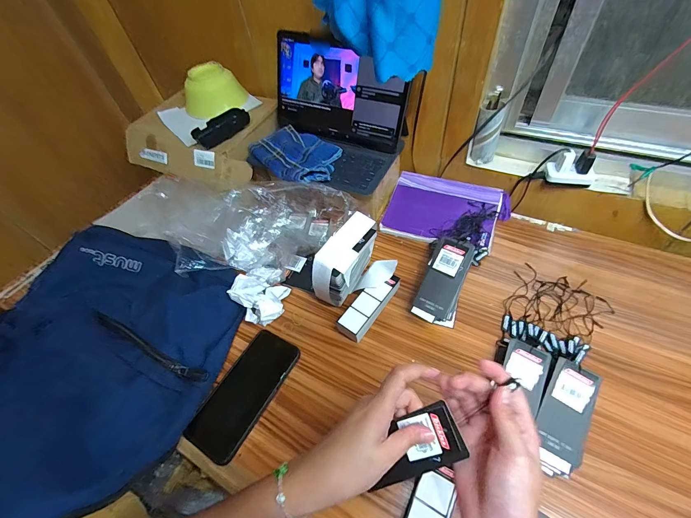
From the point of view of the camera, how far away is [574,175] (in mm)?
533

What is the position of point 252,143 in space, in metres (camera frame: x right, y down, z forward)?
(-0.182, -0.226, 0.619)

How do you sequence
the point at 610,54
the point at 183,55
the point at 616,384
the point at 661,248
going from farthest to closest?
the point at 183,55, the point at 661,248, the point at 610,54, the point at 616,384

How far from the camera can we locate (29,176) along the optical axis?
963 millimetres

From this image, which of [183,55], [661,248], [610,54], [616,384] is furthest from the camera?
[183,55]

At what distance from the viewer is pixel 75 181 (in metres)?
1.09

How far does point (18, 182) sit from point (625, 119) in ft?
5.00

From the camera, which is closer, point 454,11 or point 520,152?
point 454,11

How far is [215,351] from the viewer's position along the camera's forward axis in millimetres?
472

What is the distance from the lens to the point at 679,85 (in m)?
0.47

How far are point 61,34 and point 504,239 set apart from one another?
1.21m

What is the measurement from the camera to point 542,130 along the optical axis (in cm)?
57.7

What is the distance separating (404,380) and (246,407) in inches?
10.31

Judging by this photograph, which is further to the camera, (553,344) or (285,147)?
(285,147)

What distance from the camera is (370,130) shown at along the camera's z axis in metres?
0.58

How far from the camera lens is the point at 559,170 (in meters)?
0.54

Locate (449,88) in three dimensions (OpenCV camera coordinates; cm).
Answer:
(17.3, -28.5, 52.5)

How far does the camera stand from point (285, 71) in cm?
59.9

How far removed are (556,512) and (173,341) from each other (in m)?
0.51

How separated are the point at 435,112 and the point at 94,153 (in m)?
1.13

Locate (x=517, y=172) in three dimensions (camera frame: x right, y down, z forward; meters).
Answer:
(0.317, -0.160, 0.582)

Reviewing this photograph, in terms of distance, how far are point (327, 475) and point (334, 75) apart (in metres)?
0.60

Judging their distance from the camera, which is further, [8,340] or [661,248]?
[661,248]
